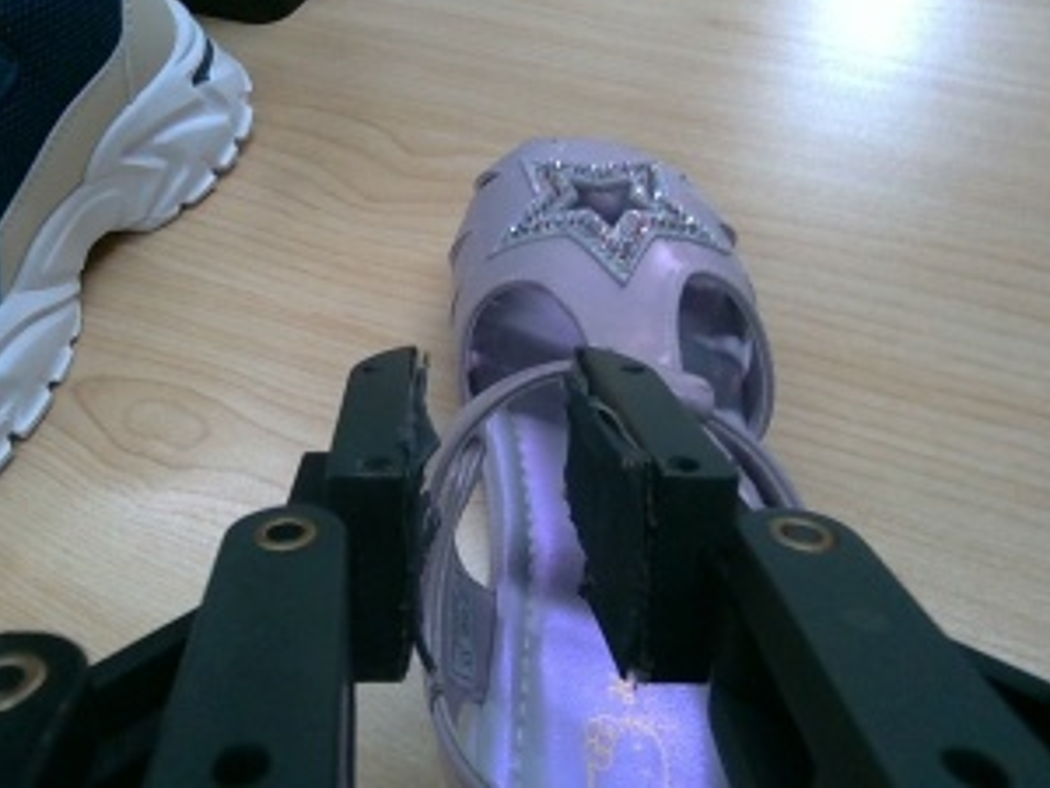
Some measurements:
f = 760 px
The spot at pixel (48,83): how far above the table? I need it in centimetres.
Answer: Its height is 6.1 centimeters.
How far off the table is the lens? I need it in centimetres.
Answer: It's 15.9 centimeters up.
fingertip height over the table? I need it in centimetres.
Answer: I'd estimate 6.4 centimeters.
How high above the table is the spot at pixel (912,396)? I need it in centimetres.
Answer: Its height is 0.0 centimeters.
